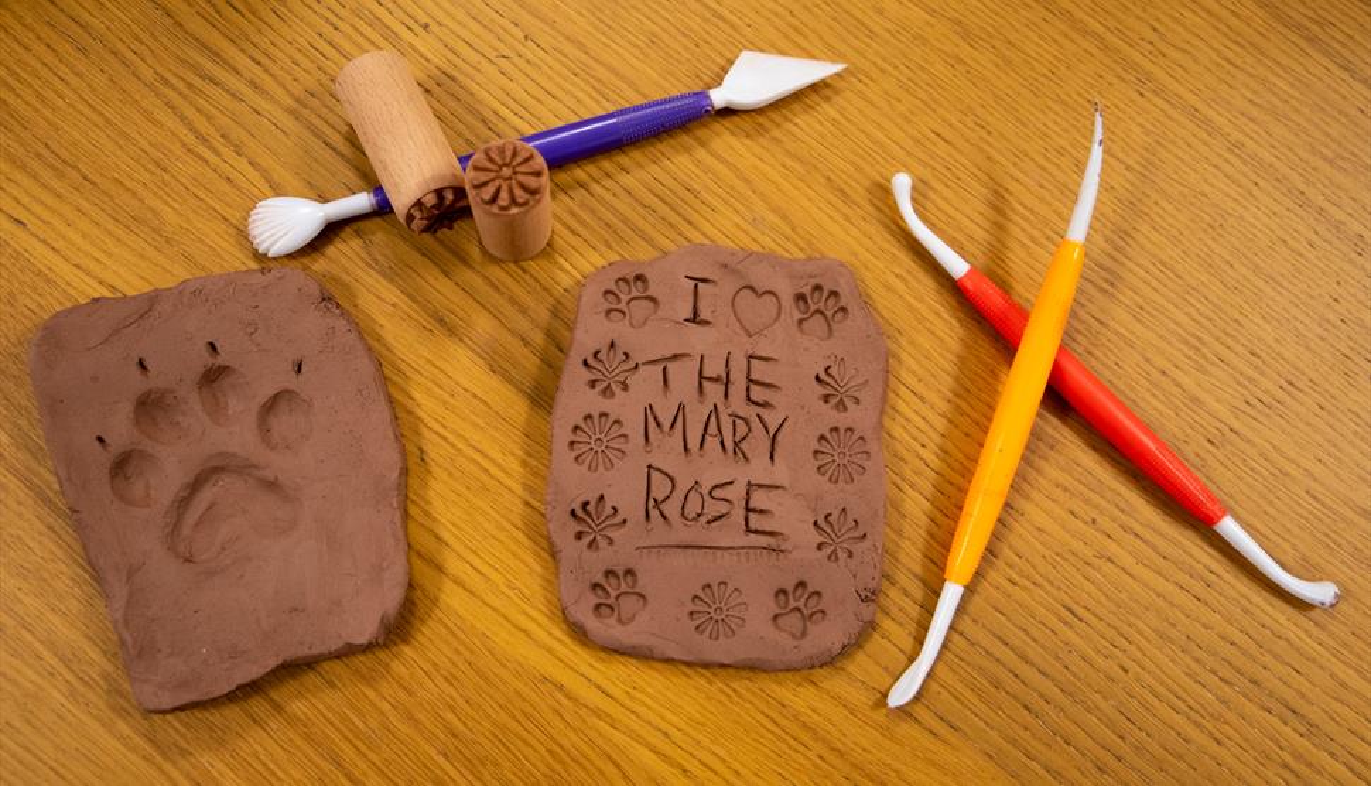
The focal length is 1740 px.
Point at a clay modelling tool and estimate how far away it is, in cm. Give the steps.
Pixel: (1009, 420)
Edges: (899, 704), (1103, 119)
Size in pixels = √((1103 - 899)² + (704 - 119)²) = 620 px
True size ≈ 15.1 cm
Distance from the camera = focal length · true size / size in pixels = 1740 · 15.1 / 620 = 42.4 cm
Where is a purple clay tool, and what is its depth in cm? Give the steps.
Pixel: (561, 142)
Edges: (248, 235), (841, 65)
Size in pixels = √((841 - 248)² + (235 - 65)²) = 617 px
True size ≈ 15.7 cm
Distance from the camera = focal length · true size / size in pixels = 1740 · 15.7 / 617 = 44.3 cm
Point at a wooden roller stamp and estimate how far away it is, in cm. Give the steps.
Pixel: (402, 140)
Edges: (361, 57), (445, 228)
Size in pixels = √((445 - 361)² + (228 - 57)²) = 191 px
True size ≈ 4.7 cm
Distance from the camera = focal length · true size / size in pixels = 1740 · 4.7 / 191 = 42.8 cm
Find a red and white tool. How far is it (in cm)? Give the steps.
Pixel: (1107, 410)
Edges: (891, 185), (1327, 605)
Size in pixels = √((1327 - 891)² + (605 - 185)²) = 605 px
True size ≈ 15.0 cm
Distance from the camera = focal length · true size / size in pixels = 1740 · 15.0 / 605 = 43.1 cm
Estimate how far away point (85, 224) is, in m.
0.44
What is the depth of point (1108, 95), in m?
0.47
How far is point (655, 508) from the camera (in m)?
0.42
